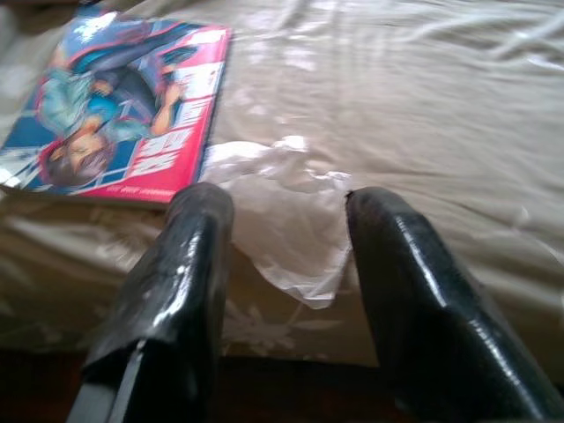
Pixel (x=62, y=239) is how far from the camera?
26.6 cm
For this image, determine the depth of pixel (x=357, y=231).
9.2 cm
What's the camera's distance to pixel (x=67, y=263)?
26.8 cm
Quick one: depth of pixel (x=423, y=231)?
6.9 cm
In this picture, how far from the camera is pixel (x=534, y=300)?
26.6 cm
Give me the range from the camera to pixel (x=174, y=232).
6.7 cm
